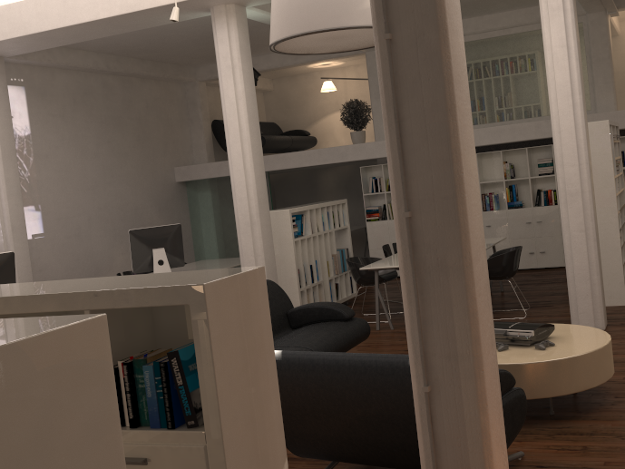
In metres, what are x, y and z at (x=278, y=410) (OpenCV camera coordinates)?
(-0.17, 0.86, 3.97)

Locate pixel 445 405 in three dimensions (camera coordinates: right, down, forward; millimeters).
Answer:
(719, 924, 4321)

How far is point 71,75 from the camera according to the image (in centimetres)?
1611

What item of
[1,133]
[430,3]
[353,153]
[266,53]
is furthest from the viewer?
[266,53]

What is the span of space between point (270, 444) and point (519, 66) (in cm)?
1408

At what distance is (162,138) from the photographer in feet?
61.3

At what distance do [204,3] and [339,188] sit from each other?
11.4 meters

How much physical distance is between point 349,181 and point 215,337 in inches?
749

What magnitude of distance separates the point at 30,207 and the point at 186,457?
12281mm

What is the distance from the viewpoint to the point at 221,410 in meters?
3.52

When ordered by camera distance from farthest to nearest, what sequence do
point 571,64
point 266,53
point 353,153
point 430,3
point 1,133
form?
point 266,53 > point 353,153 > point 1,133 > point 571,64 > point 430,3

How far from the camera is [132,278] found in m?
4.06

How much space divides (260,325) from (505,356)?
3784 mm

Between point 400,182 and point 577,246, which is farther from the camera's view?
point 577,246

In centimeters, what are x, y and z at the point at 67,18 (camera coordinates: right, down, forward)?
(-361, -319, 1208)

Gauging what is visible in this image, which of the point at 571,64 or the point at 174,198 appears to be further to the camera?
the point at 174,198

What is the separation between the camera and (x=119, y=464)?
2.91 m

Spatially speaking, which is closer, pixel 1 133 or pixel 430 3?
pixel 430 3

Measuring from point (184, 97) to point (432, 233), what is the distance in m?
16.1

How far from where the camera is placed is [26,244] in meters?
14.3

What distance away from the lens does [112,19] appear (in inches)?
473

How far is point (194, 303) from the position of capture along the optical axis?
3.49 meters

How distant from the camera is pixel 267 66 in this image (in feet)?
61.3
